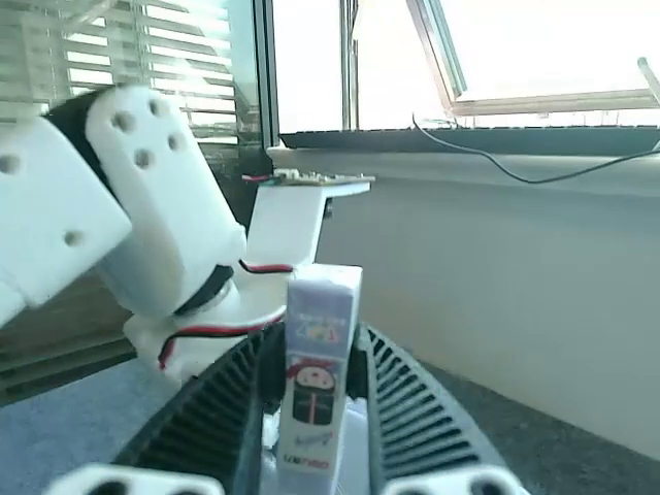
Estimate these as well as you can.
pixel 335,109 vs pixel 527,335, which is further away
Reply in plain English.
Of pixel 335,109 and pixel 527,335, the more remote from the camera is pixel 335,109.
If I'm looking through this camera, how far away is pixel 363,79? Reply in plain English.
The distance from the camera to pixel 363,79 is 105.0 centimetres.
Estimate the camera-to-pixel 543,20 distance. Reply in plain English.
Pixel 543,20 lies at roughly 92.9 centimetres from the camera.
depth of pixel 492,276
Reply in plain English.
The camera sees pixel 492,276 at a depth of 50.6 centimetres.
